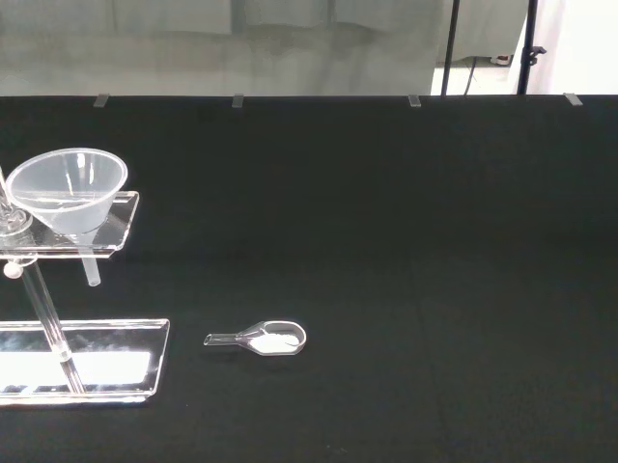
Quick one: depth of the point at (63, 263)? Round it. 0.71 metres
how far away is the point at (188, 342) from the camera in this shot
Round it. 0.62 metres
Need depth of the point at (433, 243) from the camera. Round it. 0.75 metres
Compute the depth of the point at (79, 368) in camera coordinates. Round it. 0.59 metres
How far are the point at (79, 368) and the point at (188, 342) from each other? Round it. 0.11 metres
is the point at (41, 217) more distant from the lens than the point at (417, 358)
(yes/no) no
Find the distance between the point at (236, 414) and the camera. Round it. 0.56 metres
